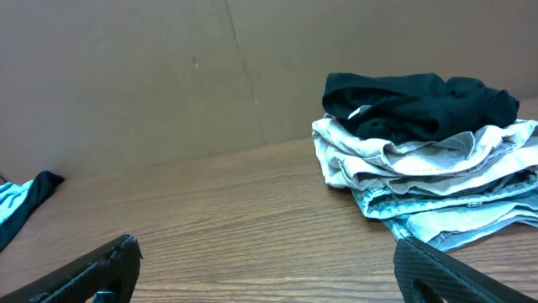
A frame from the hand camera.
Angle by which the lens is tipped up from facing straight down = 65°
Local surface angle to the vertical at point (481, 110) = 9°
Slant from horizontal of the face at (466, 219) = 27°
